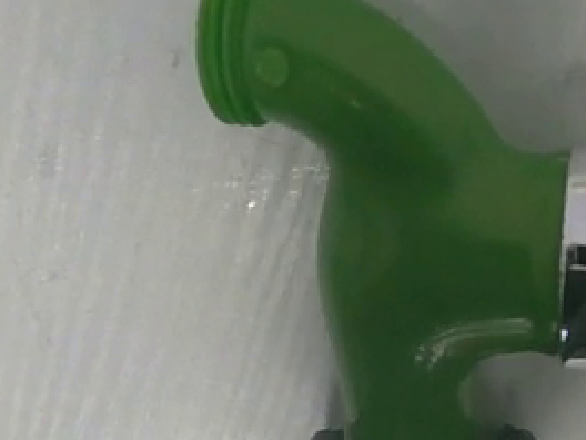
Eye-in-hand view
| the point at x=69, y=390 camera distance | 15.6 cm. |
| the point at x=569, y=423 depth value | 14.0 cm. |
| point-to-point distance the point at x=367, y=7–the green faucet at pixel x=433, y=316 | 3.9 cm. |
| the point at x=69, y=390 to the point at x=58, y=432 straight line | 1.0 cm. |
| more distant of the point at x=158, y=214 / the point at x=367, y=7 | The point at x=158, y=214. |
